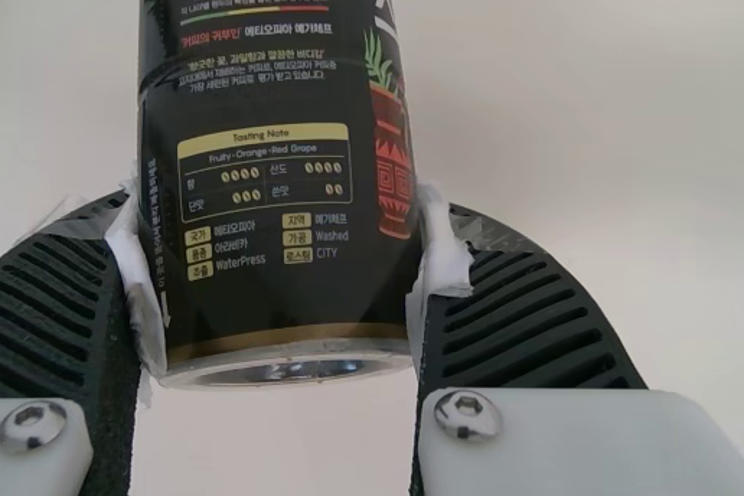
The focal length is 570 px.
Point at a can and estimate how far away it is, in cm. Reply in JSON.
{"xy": [279, 231], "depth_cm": 9.6}
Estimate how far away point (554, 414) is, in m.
0.062
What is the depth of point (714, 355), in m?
0.184
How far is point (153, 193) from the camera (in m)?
0.105
